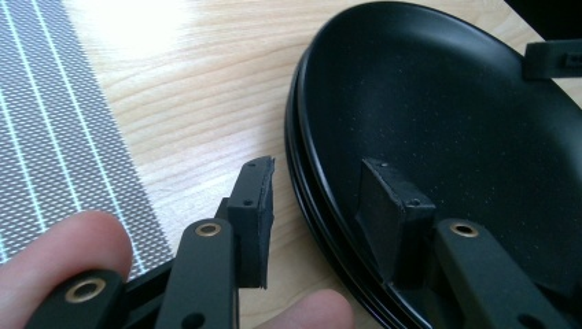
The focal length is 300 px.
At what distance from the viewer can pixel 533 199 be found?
0.586 feet

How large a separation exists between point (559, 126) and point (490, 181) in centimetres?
7.5

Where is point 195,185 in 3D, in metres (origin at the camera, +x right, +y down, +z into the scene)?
(-0.046, 0.010, 0.142)

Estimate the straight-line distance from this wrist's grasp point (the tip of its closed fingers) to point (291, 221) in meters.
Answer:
0.044

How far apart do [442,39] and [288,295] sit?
19.6 centimetres

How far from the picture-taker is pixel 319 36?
158mm

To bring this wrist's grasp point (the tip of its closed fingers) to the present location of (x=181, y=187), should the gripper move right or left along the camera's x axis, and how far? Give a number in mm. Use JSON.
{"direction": "left", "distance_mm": 61}

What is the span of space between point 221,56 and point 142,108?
0.061 m

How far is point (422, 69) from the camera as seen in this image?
0.202m

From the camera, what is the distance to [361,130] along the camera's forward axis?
168mm

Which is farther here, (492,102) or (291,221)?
(492,102)

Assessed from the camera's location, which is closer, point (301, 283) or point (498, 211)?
point (301, 283)

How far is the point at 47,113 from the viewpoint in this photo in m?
0.135

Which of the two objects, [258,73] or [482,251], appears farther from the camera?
[258,73]

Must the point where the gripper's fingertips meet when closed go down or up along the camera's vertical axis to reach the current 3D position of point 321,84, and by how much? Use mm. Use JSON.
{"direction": "up", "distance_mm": 50}

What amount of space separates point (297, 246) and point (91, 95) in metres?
0.125

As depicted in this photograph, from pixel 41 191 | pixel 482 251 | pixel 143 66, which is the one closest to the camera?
pixel 482 251

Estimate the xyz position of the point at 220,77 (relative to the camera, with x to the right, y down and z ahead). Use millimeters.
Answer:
(-42, -52, 177)

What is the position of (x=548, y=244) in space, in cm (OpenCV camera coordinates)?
(14.2, 4.4, 16.3)

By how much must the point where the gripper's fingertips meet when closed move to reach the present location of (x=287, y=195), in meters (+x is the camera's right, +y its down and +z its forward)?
(-0.011, 0.009, 0.043)

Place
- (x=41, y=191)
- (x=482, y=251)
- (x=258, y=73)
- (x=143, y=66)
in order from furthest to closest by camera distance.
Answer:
(x=258, y=73) → (x=143, y=66) → (x=41, y=191) → (x=482, y=251)

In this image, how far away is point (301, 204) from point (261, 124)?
75 millimetres

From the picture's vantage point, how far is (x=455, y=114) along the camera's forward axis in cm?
19.9

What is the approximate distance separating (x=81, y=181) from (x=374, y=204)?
120 millimetres

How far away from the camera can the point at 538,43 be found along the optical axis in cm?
19.5

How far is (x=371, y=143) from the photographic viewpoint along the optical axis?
0.548 ft

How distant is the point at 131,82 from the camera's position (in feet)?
0.512
